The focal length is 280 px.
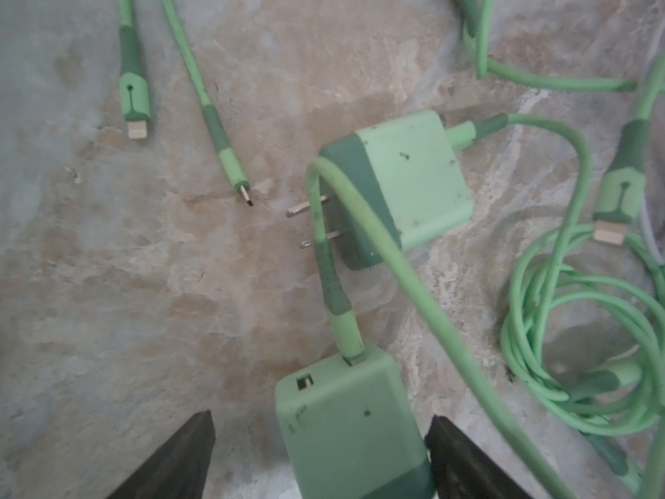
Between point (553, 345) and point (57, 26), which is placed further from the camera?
point (553, 345)

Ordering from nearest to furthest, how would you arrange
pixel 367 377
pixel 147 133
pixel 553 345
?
pixel 367 377 < pixel 147 133 < pixel 553 345

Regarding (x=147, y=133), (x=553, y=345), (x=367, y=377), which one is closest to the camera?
(x=367, y=377)

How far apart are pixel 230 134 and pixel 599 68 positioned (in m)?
0.186

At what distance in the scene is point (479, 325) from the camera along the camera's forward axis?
124mm

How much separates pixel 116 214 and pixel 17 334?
0.049 metres

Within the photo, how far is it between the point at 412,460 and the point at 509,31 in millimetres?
180

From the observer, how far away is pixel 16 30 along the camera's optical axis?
101 millimetres

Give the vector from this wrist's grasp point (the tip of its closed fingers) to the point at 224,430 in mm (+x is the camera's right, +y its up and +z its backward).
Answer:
(-35, -7, -8)

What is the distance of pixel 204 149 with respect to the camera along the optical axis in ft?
0.358

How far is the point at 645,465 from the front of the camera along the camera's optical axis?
131mm

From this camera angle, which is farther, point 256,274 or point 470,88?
point 470,88

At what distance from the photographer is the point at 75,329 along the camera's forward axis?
0.305ft

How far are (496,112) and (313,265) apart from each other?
4.34 inches

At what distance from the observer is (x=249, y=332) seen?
105 millimetres

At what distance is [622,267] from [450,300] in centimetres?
9.5

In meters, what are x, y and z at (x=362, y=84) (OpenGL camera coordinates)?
(0.012, 0.067, -0.126)

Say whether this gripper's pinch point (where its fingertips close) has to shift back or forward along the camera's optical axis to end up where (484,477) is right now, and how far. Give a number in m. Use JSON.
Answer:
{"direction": "back", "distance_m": 0.029}

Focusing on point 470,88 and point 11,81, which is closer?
point 11,81

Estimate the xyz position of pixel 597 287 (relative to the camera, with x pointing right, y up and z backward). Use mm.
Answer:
(128, -18, -140)

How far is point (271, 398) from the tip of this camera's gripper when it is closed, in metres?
0.022

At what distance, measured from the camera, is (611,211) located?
0.084m

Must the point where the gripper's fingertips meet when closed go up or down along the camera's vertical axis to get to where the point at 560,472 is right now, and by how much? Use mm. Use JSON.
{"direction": "down", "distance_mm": 38}

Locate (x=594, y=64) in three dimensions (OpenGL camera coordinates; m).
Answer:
(0.132, 0.087, -0.153)

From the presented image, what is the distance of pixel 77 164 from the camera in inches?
3.91

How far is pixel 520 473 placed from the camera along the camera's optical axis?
0.121m

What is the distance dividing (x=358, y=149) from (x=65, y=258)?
0.108 m
